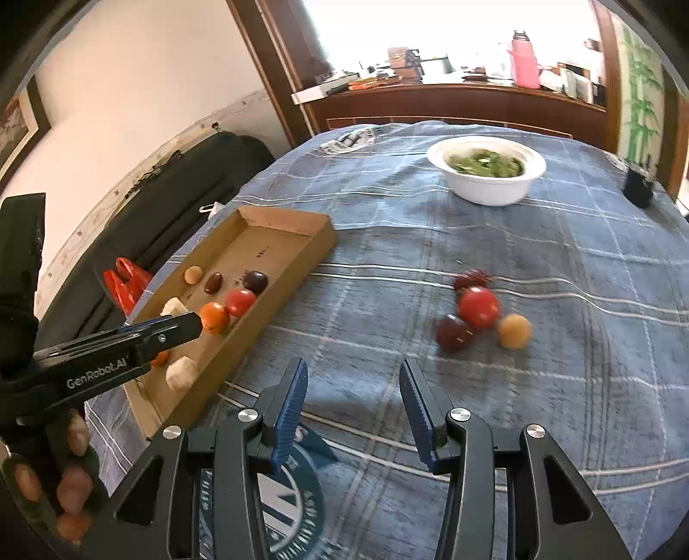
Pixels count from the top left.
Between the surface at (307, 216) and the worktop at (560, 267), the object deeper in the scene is the surface at (307, 216).
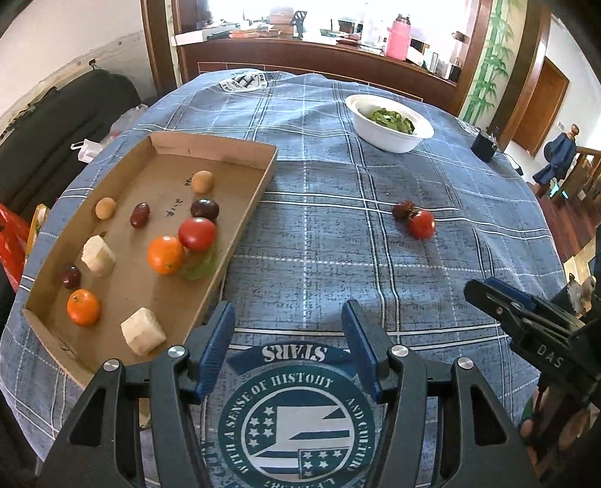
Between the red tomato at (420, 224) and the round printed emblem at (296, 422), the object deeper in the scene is the red tomato.
